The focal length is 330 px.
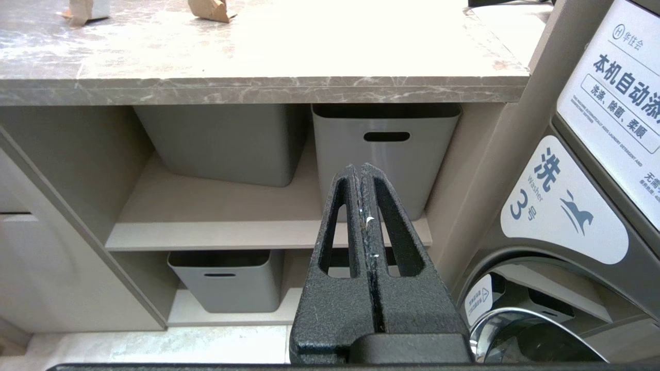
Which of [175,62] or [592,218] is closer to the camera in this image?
[592,218]

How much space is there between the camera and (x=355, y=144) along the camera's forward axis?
594 millimetres

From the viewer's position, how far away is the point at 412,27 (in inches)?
20.06

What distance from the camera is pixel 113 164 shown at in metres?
0.76

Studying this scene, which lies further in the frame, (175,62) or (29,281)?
(29,281)

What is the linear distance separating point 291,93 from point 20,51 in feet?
1.19

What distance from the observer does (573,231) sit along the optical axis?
323mm

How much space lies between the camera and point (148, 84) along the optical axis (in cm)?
40.0

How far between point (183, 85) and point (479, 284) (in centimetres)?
51.2

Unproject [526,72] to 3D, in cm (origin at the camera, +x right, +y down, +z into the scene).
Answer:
(24.4, -13.9, 40.5)

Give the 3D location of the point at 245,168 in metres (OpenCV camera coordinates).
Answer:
(-0.204, -0.043, 0.819)

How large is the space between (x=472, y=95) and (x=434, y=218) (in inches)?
13.94

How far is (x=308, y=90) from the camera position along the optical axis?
41.0 centimetres

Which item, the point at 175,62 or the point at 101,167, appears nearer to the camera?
the point at 175,62

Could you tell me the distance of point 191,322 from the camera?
102.9cm

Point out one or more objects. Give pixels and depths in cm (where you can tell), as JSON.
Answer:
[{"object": "small tan paper scrap", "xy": [81, 9]}, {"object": "washing machine", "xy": [567, 206], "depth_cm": 33.0}, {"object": "crumpled beige-brown paper wad", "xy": [210, 9]}]

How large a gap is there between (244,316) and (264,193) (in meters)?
0.45

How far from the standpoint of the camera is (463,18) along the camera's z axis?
54.1 centimetres
